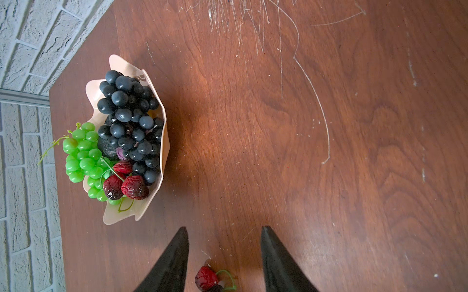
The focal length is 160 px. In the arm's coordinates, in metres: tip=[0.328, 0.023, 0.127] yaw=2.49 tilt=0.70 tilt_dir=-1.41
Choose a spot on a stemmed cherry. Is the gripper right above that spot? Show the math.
Stemmed cherry: pixel (206, 276)
Where the gripper would land: (274, 185)
Gap right in the image ≈ -0.087 m
Gap up in the image ≈ -0.125 m
Image right, in the arm's axes = (cos(yaw), sin(yaw)) = (cos(2.49), sin(2.49)) = (-0.795, 0.606)
Image up, in the arm's axes = (-sin(yaw), cos(yaw)) = (-0.606, -0.795)
Move = gap right × image right + gap up × image up = -0.087 × (-0.795, 0.606) + (-0.125) × (-0.606, -0.795) = (0.145, 0.047) m
Target = tip + move = (0.328, 0.023) + (0.145, 0.047) = (0.473, 0.070) m
Distance to move = √(0.145² + 0.047²) = 0.152 m
Lined up (within 0.02 m)? 0.152 ≥ 0.02, so no
